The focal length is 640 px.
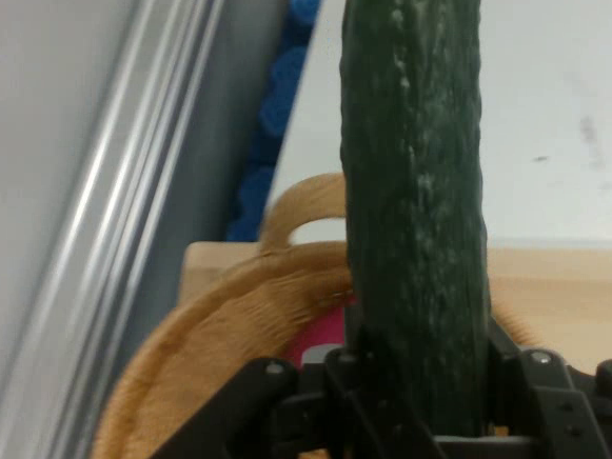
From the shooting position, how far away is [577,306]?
1.297 feet

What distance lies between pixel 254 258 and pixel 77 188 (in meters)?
0.277

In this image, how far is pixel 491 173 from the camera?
448mm

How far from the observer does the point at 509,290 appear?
409mm

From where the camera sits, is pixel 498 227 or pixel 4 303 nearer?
pixel 498 227

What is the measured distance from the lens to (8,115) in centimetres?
51.2

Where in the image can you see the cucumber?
[416, 201]

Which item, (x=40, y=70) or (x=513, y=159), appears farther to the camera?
(x=40, y=70)

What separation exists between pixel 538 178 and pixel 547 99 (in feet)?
0.201

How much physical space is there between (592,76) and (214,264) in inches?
11.79

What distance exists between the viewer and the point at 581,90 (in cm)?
45.1

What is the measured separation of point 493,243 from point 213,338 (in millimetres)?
197

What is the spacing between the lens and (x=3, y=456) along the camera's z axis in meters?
0.523

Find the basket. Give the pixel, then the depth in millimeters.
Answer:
(226, 318), 389 millimeters

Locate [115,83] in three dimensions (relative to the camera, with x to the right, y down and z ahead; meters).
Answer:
(-0.179, -0.137, 0.601)

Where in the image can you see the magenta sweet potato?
(328,340)

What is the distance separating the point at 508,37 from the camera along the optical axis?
47.8 cm

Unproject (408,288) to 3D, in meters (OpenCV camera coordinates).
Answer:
(0.021, 0.012, 0.133)

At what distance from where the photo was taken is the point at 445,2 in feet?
0.412

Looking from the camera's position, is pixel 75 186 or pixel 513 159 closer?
pixel 513 159
